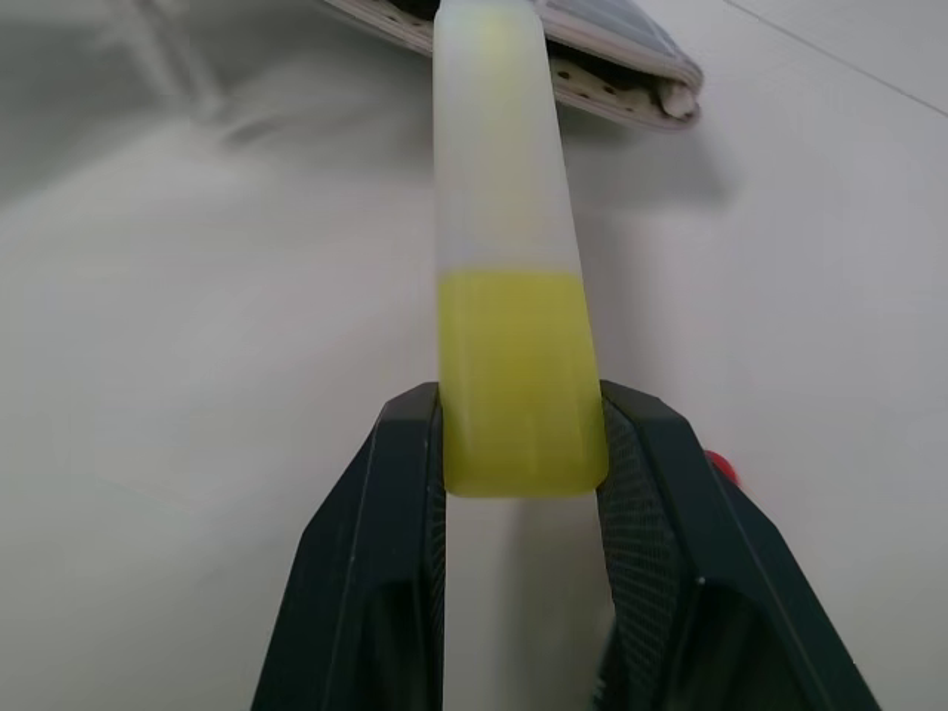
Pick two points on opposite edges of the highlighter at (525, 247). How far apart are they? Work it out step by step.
Actual size ≈ 2.4 cm
Opposite edges: (436, 253), (577, 244)
Size in the image = √((577 − 436)² + (253 − 244)²) = 141 px
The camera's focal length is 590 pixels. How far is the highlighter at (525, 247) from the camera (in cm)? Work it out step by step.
Depth = focal length × actual size / size in the image = 590 × 2.4 / 141 = 10.0 cm
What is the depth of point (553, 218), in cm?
10.0
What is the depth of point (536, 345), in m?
0.089
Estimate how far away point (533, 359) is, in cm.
8.8
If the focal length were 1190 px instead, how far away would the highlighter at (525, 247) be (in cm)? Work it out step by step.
Depth = focal length × actual size / size in the image = 1190 × 2.4 / 141 = 20.3 cm
